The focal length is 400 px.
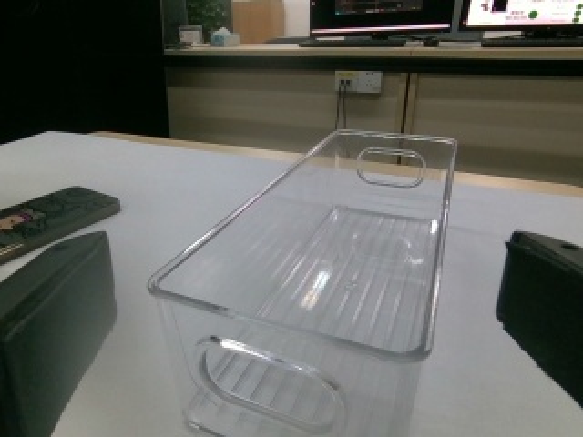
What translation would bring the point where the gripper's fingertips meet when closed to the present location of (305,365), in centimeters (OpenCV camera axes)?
(0.2, 4.0, 1.3)

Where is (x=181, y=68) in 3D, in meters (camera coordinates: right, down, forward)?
(-0.491, -0.668, 1.727)

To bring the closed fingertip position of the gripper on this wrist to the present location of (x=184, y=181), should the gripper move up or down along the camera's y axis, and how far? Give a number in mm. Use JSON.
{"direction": "up", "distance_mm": 49}

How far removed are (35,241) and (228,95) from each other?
150.2 cm

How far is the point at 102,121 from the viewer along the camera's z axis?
1.51 meters

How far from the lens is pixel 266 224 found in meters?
0.23

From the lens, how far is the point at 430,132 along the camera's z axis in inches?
58.57

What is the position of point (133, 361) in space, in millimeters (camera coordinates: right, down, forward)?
(-84, 76, 205)

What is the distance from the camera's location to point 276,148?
172.6 centimetres

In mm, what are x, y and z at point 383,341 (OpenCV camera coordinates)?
(51, 69, 224)

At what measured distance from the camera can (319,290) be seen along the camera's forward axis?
10.35 inches

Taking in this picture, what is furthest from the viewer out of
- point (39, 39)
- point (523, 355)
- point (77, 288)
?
point (39, 39)

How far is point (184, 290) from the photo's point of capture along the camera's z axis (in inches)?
6.47

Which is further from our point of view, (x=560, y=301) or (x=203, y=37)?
(x=203, y=37)

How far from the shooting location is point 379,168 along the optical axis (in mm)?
507

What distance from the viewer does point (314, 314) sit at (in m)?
0.24

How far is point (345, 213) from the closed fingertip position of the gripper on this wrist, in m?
0.25

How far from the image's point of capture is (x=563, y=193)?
48.3 centimetres

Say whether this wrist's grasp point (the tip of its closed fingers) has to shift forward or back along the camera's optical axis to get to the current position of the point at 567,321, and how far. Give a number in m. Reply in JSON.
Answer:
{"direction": "back", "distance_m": 0.039}

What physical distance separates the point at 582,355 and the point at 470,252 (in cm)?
24.6

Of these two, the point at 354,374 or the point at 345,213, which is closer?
the point at 354,374

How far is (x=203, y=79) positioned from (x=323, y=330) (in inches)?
65.99

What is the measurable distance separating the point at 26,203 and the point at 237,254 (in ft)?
0.90

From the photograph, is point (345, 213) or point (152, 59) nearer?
point (345, 213)

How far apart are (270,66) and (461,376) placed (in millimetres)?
1543

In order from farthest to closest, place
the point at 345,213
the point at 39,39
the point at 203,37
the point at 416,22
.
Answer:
1. the point at 203,37
2. the point at 416,22
3. the point at 39,39
4. the point at 345,213

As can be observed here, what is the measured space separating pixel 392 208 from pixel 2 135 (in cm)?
131.1
